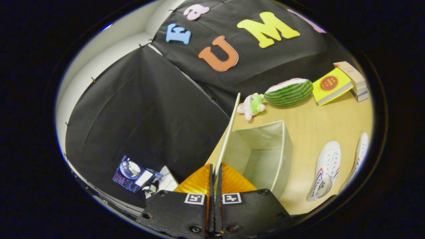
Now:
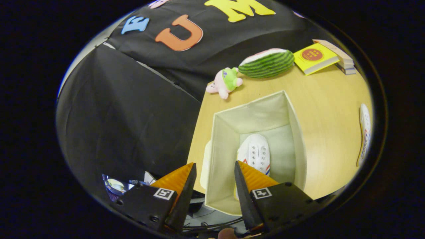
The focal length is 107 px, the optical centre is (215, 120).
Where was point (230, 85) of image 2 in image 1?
[255, 110]
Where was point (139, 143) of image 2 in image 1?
[169, 141]
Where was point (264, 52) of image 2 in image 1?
[285, 83]
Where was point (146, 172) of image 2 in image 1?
[165, 166]
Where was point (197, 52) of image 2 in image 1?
[233, 75]
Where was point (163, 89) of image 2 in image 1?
[200, 101]
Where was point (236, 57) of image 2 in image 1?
[265, 82]
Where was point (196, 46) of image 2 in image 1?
[232, 69]
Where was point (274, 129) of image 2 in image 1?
[276, 150]
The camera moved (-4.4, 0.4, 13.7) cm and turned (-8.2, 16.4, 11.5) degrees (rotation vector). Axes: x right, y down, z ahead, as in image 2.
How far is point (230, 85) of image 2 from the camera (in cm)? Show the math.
Same point in image 1: (255, 110)
Lens distortion: too large to triangulate
Depth ~ 52.0 cm
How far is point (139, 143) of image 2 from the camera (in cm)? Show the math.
Same point in image 1: (169, 141)
Lens distortion: too large to triangulate
Depth ~ 76.0 cm
